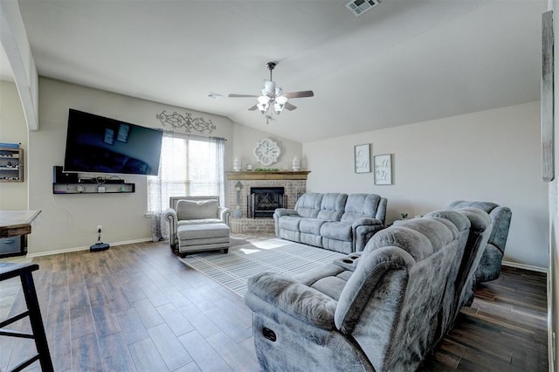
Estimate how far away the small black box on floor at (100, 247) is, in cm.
435.2
